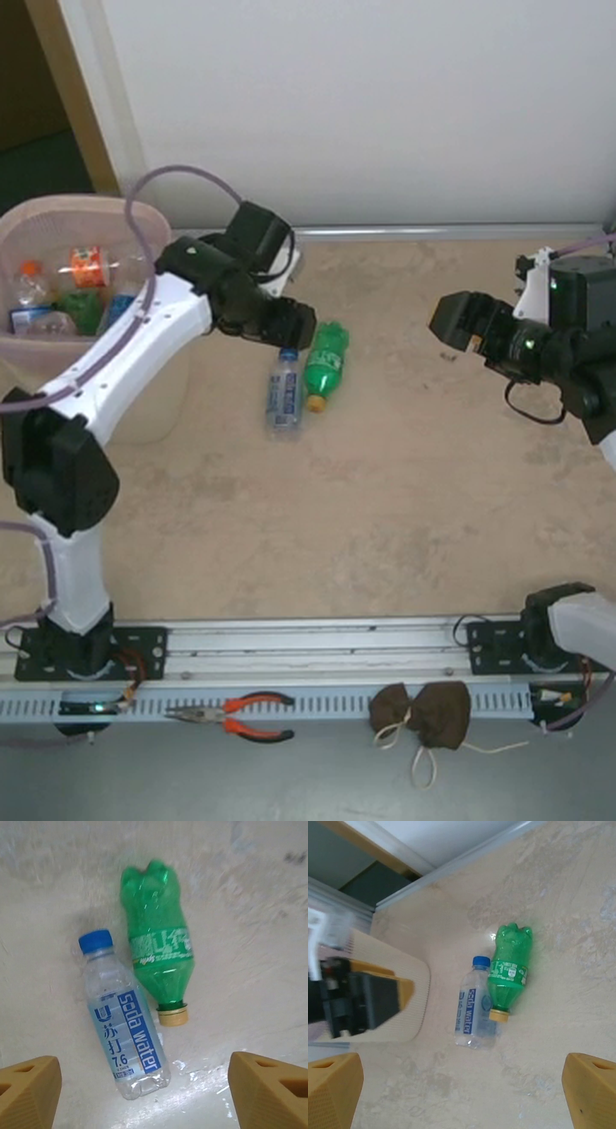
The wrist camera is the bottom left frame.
How far into the scene is the yellow cap at pixel [173, 1016], counting from the camera? I need it in cm.
24.4 cm
How far do the arm's fingertips sit from the blue cap at pixel [96, 941]? I need it in cm.
16.4 cm
With a tolerance of 4 cm, is the gripper pointed at the yellow cap at pixel [173, 1016]?
No
